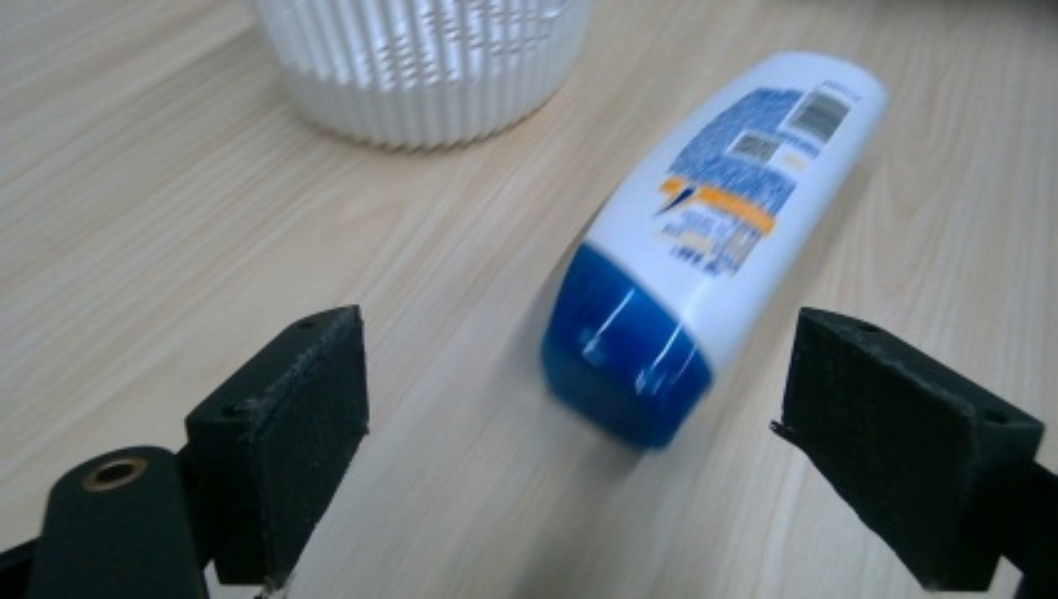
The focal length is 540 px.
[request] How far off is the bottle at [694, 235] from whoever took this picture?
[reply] 15.0 centimetres
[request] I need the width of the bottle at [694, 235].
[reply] 5.4 centimetres
